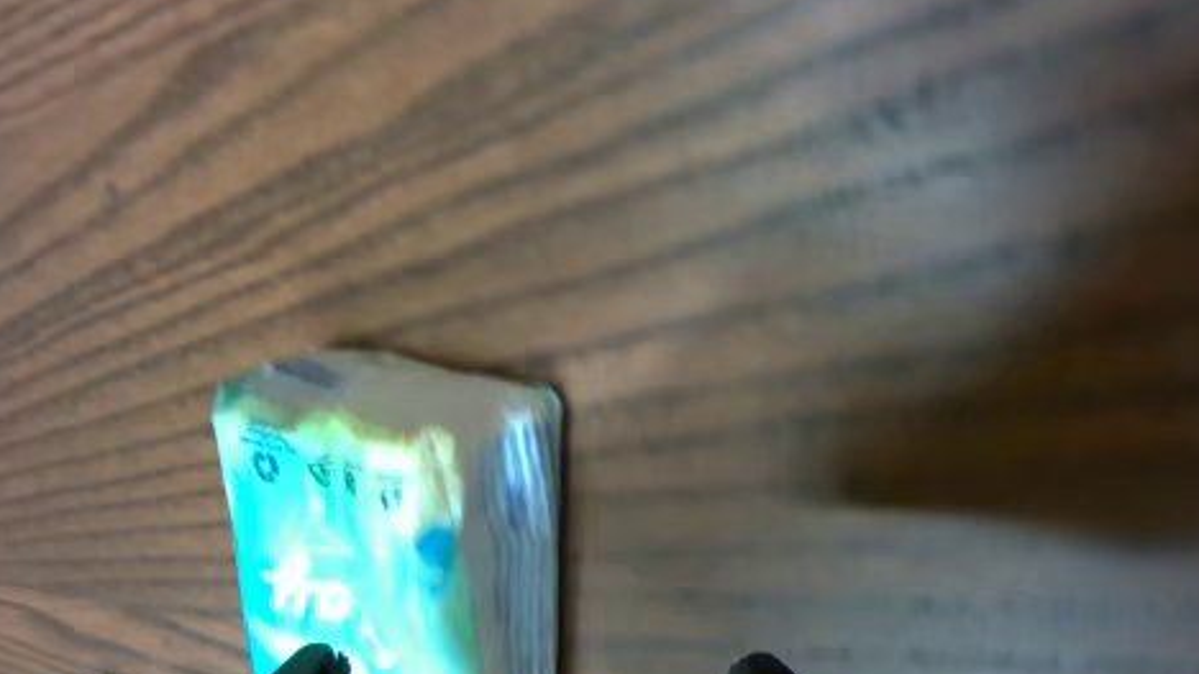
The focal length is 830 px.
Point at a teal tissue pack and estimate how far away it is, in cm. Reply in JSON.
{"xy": [388, 585], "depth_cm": 12.0}
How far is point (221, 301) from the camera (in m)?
0.16
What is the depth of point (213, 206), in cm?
15.6
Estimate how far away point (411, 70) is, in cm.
12.5
